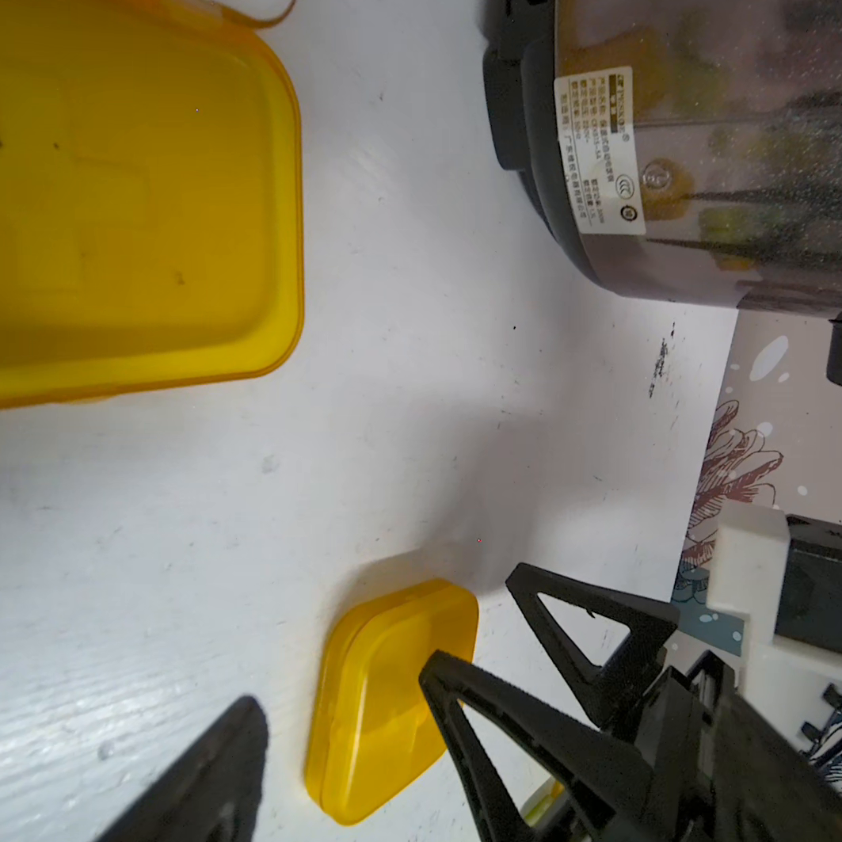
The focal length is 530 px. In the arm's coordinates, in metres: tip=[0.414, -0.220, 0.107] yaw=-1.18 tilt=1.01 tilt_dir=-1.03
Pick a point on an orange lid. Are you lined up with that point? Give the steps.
Orange lid: pixel (0, 189)
Where the gripper would land if lowered vertically: (201, 557)
Gap right in the image ≈ -0.022 m
Gap up in the image ≈ 0.084 m
Image right, in the arm's axes = (cos(yaw), sin(yaw)) = (cos(-1.18), sin(-1.18)) = (0.381, -0.925)
Image up, in the arm's axes = (-sin(yaw), cos(yaw)) = (0.925, 0.381)
Move = gap right * image right + gap up * image up = -0.022 * (0.381, -0.925) + 0.084 * (0.925, 0.381) = (0.069, 0.052) m
Goal = tip + move = (0.414, -0.220) + (0.069, 0.052) = (0.483, -0.168) m
Length of the move = sqrt(0.069^2 + 0.052^2) = 0.086 m
Lined up (within 0.02 m)? 0.086 >= 0.02, so no
